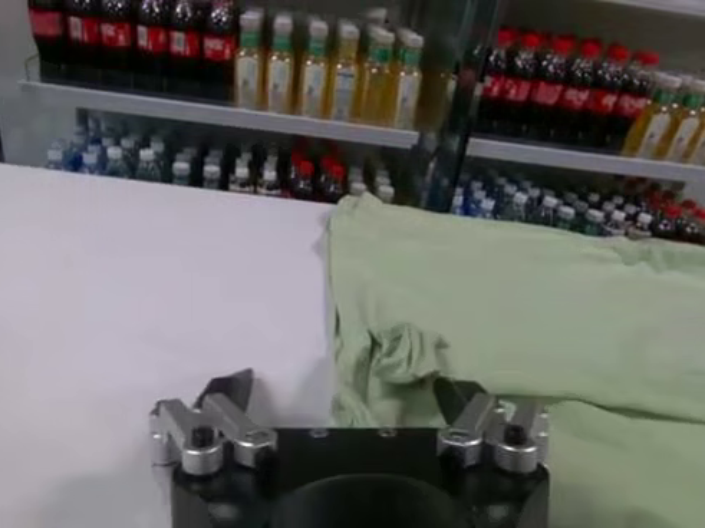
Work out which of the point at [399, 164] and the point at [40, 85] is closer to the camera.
The closer one is the point at [40, 85].
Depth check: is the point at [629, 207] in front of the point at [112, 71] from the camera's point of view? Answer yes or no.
No
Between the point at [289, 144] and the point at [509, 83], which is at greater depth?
It's the point at [289, 144].
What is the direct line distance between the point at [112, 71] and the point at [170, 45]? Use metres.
Somewhere around 0.142 metres.
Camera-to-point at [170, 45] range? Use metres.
It's 0.968 metres away.
